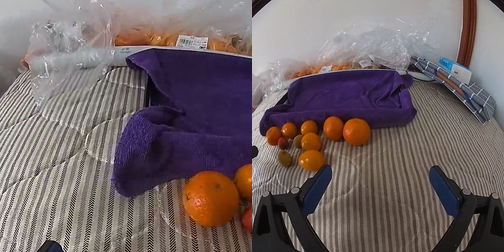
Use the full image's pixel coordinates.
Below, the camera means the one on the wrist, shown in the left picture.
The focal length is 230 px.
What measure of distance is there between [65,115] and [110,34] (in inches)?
4.78

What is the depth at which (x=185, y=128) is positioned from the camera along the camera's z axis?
0.735ft

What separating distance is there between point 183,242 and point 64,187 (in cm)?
10.9

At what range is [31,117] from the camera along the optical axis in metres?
0.284

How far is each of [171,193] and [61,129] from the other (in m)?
0.146

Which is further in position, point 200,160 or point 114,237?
point 200,160

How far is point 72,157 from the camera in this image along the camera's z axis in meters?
0.217

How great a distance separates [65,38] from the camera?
1.056ft

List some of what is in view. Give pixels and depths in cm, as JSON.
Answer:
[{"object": "largest orange", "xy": [212, 198], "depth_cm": 13.6}, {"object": "purple towel", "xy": [236, 113], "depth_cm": 24.7}]

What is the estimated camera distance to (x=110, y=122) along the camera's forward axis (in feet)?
0.838

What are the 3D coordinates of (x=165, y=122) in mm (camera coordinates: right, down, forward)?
(37, -4, 213)

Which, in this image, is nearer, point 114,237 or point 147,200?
point 114,237

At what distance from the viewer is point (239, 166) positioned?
0.570ft

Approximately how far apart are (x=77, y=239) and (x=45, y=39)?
28.9cm

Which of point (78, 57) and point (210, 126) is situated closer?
point (210, 126)

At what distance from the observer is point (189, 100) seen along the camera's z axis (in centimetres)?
26.9

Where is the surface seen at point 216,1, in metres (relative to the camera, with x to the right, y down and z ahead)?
(0.169, -0.269, 0.396)

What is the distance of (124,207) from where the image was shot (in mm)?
168
